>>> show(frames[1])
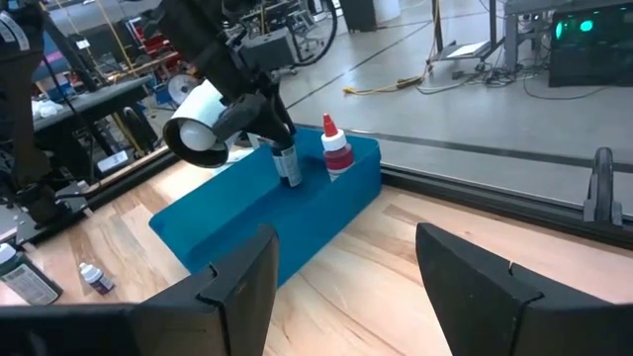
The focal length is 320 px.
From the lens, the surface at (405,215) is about 370 millimetres away.
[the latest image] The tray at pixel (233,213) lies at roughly 467 millimetres from the camera.
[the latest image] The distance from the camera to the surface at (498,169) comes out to 1741 millimetres.
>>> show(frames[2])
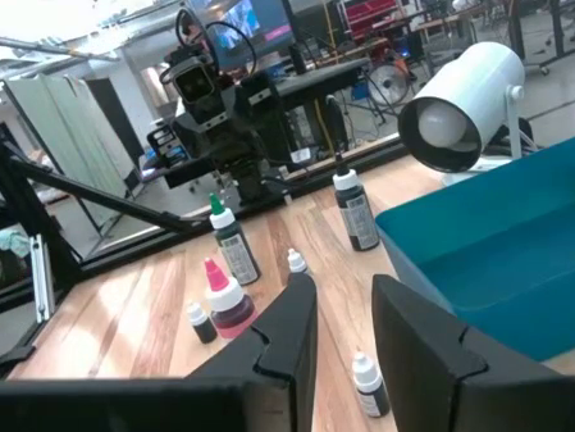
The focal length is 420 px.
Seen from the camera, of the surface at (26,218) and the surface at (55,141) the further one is the surface at (55,141).
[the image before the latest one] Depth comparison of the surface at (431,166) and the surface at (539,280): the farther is the surface at (431,166).
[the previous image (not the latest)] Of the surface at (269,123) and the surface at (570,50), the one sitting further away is the surface at (570,50).
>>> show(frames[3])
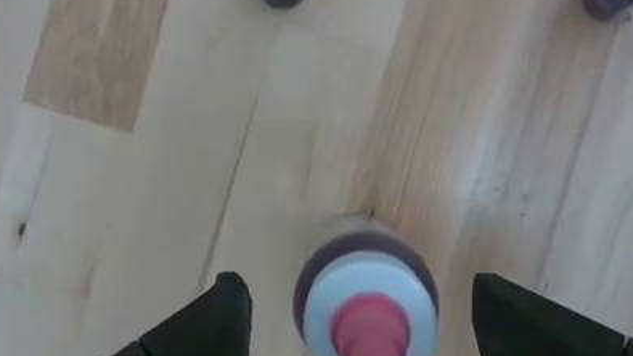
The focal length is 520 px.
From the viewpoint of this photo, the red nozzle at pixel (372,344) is 88 millimetres away.
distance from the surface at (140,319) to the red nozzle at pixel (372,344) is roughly 140 millimetres
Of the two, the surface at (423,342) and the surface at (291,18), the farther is the surface at (291,18).
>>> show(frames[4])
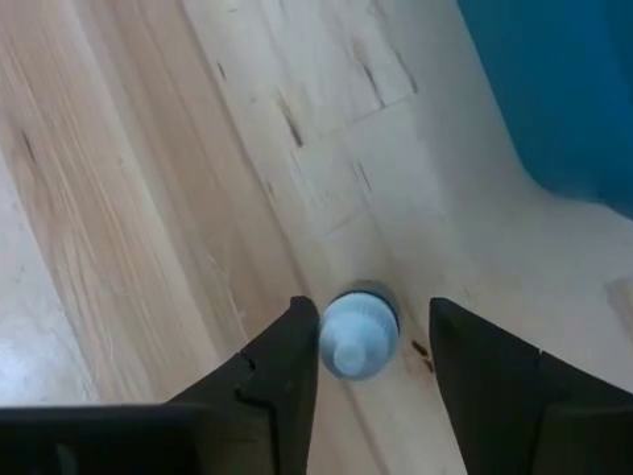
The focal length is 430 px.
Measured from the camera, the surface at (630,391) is 110 millimetres away.
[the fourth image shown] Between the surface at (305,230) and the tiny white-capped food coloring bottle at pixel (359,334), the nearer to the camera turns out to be the tiny white-capped food coloring bottle at pixel (359,334).
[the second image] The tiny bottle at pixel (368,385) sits 271 millimetres from the camera.
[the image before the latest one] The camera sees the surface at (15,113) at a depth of 204 millimetres.
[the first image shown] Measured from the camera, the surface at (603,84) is 2125 millimetres away.
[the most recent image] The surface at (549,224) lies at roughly 114 millimetres from the camera.
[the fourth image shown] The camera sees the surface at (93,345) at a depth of 140 millimetres.
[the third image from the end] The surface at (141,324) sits 524 millimetres from the camera.
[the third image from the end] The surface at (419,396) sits 73 millimetres from the camera.
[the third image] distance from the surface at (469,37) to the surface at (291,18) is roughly 67 millimetres
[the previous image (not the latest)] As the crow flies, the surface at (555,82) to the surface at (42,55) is 195 millimetres.
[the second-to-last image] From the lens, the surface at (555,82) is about 194 millimetres away.
